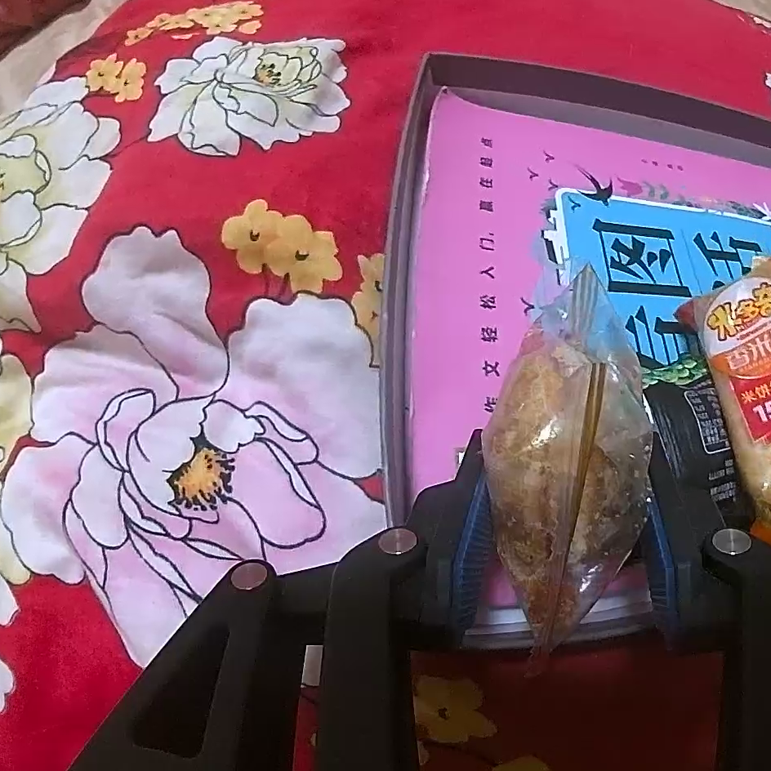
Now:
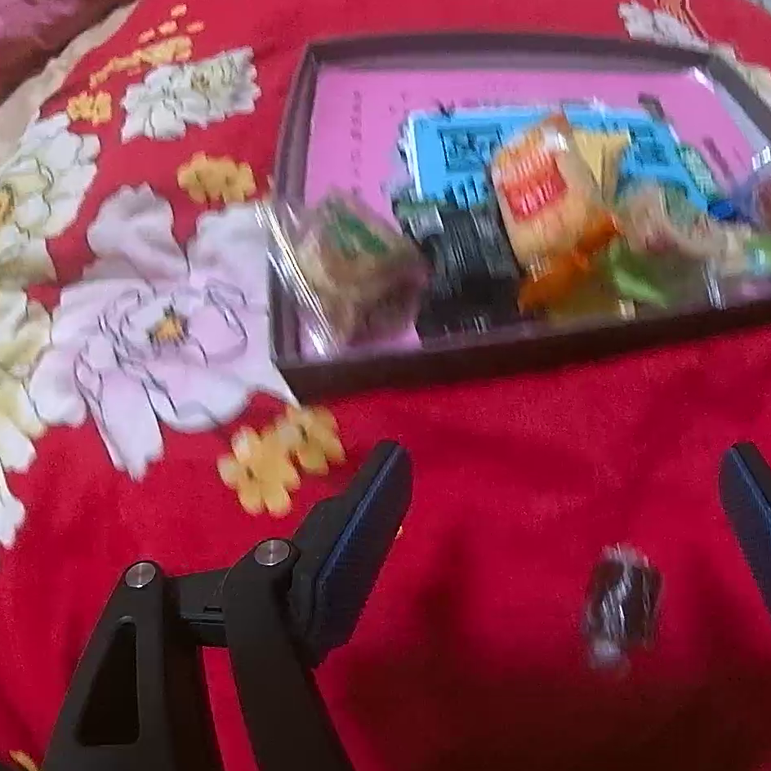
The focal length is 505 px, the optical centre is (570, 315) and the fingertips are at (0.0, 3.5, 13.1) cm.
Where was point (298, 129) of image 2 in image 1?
[408, 179]
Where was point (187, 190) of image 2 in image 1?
[234, 253]
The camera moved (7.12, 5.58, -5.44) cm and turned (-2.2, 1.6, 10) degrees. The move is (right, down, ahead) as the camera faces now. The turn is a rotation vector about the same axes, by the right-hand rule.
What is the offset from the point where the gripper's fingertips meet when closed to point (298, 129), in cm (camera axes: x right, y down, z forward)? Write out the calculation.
Same point in image 1: (408, 179)
Lens distortion: too large to triangulate
Depth by eye: about 22.1 cm
Right of the camera: about -14.1 cm
Down from the camera: about -9.7 cm
Offset = (right, down, depth) - fingertips = (-14.1, -9.7, 22.1) - (0.0, 3.5, 13.1) = (-14.1, -13.2, 9.0) cm
Between the fingers? no
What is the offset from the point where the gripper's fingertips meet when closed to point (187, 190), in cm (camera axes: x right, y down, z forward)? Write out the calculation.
Same point in image 1: (234, 253)
Lens distortion: too large to triangulate
Depth by eye: about 18.9 cm
Right of the camera: about -18.8 cm
Down from the camera: about -6.1 cm
Offset = (right, down, depth) - fingertips = (-18.8, -6.1, 18.9) - (0.0, 3.5, 13.1) = (-18.8, -9.6, 5.8) cm
Between the fingers? no
